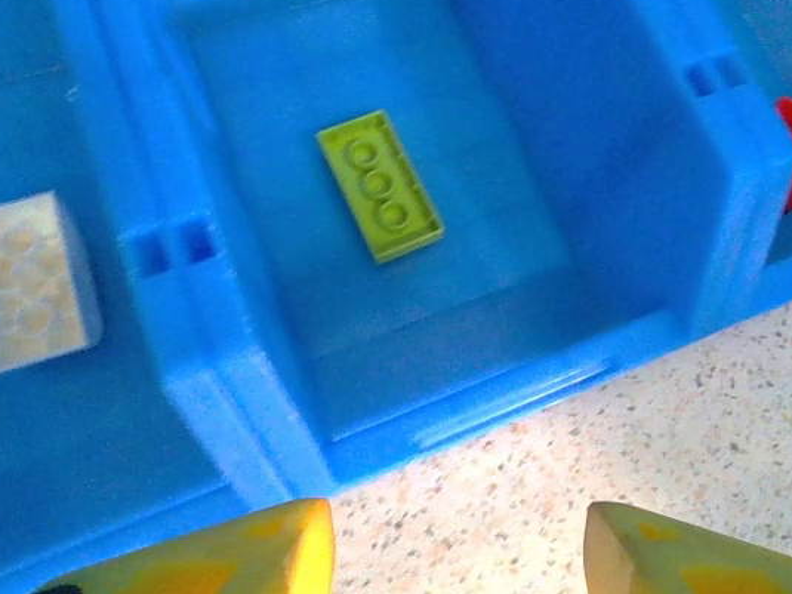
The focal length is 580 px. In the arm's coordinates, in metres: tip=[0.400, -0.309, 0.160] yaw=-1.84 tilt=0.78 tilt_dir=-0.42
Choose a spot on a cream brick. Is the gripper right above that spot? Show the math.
Cream brick: pixel (28, 282)
Where the gripper would land: (408, 510)
Offset right in the picture ≈ -0.145 m
Offset up in the picture ≈ 0.081 m
Picture right, in the arm's axes = (cos(yaw), sin(yaw)) = (cos(-1.84), sin(-1.84)) = (-0.266, -0.964)
Picture up, in the arm's axes = (-sin(yaw), cos(yaw)) = (0.964, -0.266)
Move = offset right × picture right + offset up × picture up = -0.145 × (-0.266, -0.964) + 0.081 × (0.964, -0.266) = (0.117, 0.118) m
Goal = tip + move = (0.400, -0.309) + (0.117, 0.118) = (0.517, -0.191) m
Distance to move = √(0.117² + 0.118²) = 0.166 m
Lined up (within 0.02 m)? 0.166 ≥ 0.02, so no
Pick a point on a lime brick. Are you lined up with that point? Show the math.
Lime brick: pixel (379, 185)
Where the gripper would land: (408, 510)
Offset right in the picture ≈ -0.017 m
Offset up in the picture ≈ 0.135 m
Picture right, in the arm's axes = (cos(yaw), sin(yaw)) = (cos(-1.84), sin(-1.84)) = (-0.266, -0.964)
Picture up, in the arm's axes = (-sin(yaw), cos(yaw)) = (0.964, -0.266)
Move = offset right × picture right + offset up × picture up = -0.017 × (-0.266, -0.964) + 0.135 × (0.964, -0.266) = (0.135, -0.020) m
Goal = tip + move = (0.400, -0.309) + (0.135, -0.020) = (0.535, -0.329) m
Distance to move = √(0.135² + (-0.020)²) = 0.136 m
Lined up (within 0.02 m)? 0.136 ≥ 0.02, so no
